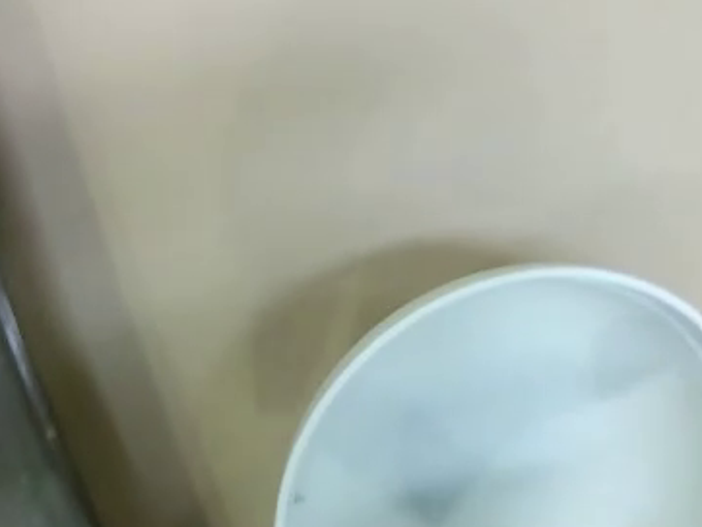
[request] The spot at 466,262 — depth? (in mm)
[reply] Roughly 177 mm from the viewpoint.
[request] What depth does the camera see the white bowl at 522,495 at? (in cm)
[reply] The camera is 18.6 cm from the white bowl at 522,495.
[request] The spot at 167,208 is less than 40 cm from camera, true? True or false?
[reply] true
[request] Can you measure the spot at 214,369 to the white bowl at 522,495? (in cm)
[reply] 9.2 cm
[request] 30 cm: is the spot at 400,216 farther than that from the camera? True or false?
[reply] false
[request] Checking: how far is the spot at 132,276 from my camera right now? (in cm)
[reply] 16.9 cm from the camera.
